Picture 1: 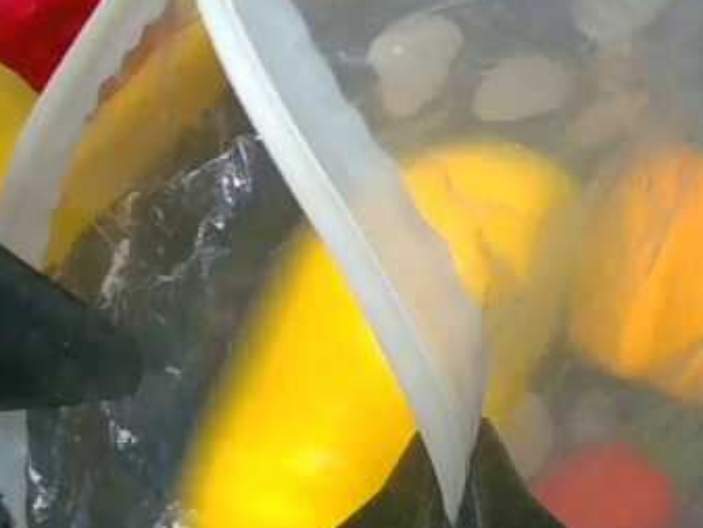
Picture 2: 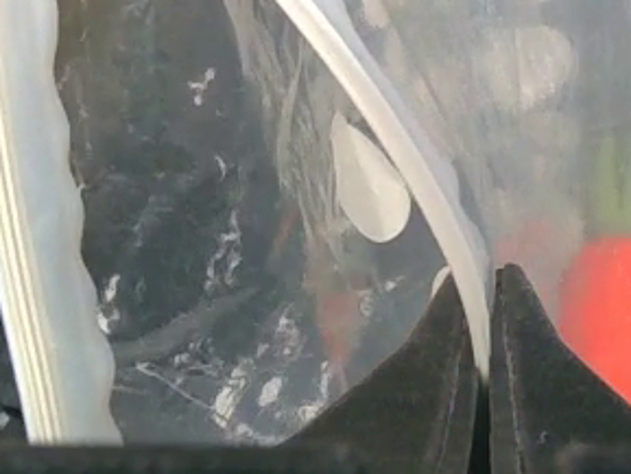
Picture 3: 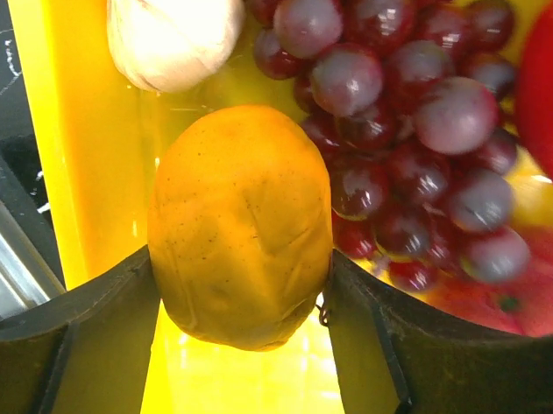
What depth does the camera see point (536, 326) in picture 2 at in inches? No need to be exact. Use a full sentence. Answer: Measured from the camera, point (536, 326) in picture 2 is 5 in away.
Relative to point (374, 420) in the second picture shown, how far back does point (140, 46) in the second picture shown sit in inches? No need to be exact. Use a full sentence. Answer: Along the depth axis, point (140, 46) in the second picture shown lies beyond point (374, 420) in the second picture shown by 13 in.
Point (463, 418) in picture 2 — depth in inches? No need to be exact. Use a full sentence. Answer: The depth of point (463, 418) in picture 2 is 4 in.
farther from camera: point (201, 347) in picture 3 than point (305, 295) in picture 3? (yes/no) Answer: yes
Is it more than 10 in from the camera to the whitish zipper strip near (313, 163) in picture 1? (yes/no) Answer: no
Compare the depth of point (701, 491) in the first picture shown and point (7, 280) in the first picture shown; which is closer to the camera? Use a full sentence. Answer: For point (701, 491) in the first picture shown versus point (7, 280) in the first picture shown, closer to the camera is point (7, 280) in the first picture shown.
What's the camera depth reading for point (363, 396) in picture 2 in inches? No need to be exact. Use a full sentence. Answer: Measured from the camera, point (363, 396) in picture 2 is 4 in away.
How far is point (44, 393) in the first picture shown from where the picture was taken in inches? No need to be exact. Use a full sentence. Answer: The depth at point (44, 393) in the first picture shown is 8 in.
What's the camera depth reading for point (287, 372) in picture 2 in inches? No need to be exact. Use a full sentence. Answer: Along the camera's viewing axis, point (287, 372) in picture 2 is 16 in out.
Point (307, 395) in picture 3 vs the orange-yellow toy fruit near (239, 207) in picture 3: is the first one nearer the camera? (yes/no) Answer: no
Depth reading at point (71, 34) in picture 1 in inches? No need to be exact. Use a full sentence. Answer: From the lens, point (71, 34) in picture 1 is about 16 in away.
